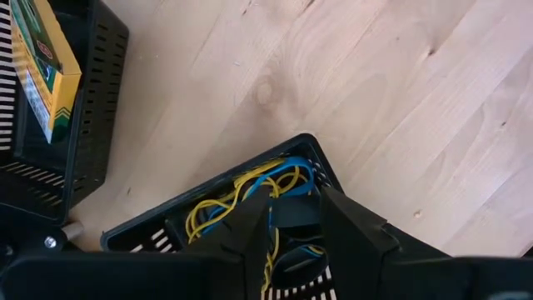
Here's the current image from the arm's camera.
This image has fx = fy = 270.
L/R offset from the fingertips to the yellow-green box at (46, 71) (cm; count left as positive) = +14.3
the yellow-green box at (46, 71) offset from the fingertips along pointing direction (cm) = 6.9
